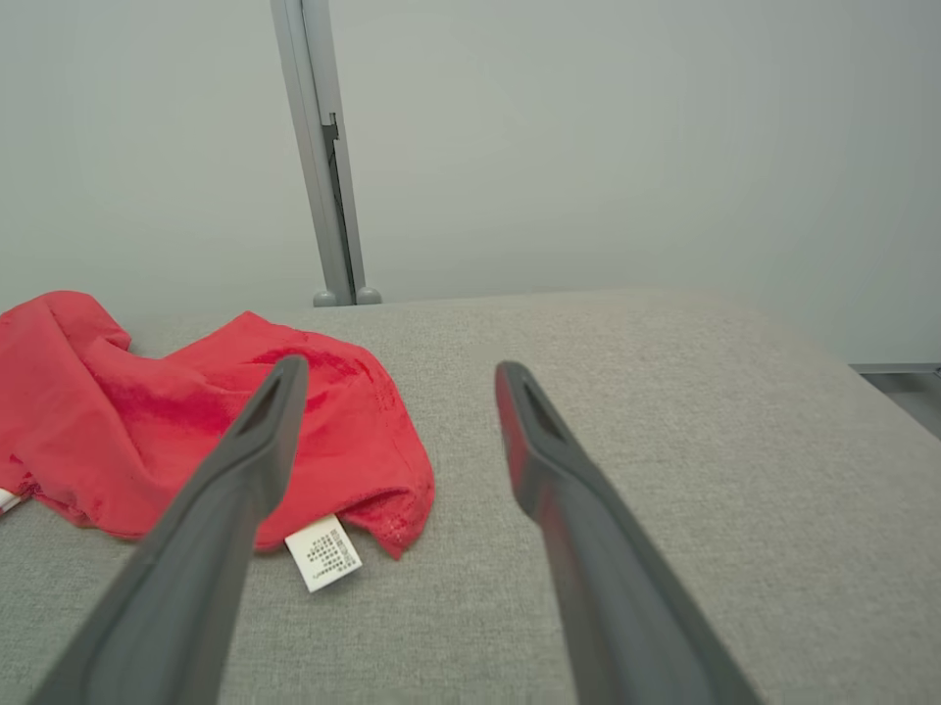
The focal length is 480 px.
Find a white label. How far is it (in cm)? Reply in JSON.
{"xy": [319, 544], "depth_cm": 22.2}
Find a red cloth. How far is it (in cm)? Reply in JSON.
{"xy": [83, 424], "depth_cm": 26.6}
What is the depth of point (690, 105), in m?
0.600
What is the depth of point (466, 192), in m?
0.680
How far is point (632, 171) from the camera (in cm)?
64.9
